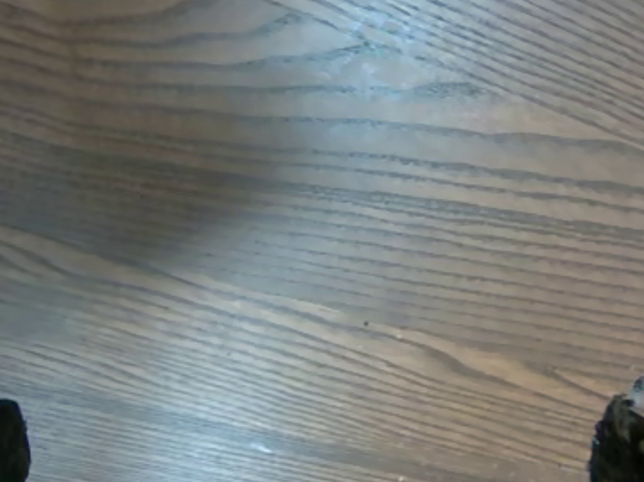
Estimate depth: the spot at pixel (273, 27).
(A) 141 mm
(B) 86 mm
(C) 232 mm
C
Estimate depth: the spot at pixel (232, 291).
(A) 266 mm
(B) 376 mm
A
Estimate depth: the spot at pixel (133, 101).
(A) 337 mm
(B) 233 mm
B
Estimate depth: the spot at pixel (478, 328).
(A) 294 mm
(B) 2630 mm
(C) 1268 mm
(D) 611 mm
A
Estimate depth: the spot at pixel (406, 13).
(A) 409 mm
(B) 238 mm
B
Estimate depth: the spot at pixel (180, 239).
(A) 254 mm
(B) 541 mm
A
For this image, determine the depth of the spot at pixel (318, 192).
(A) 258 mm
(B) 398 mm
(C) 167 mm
A
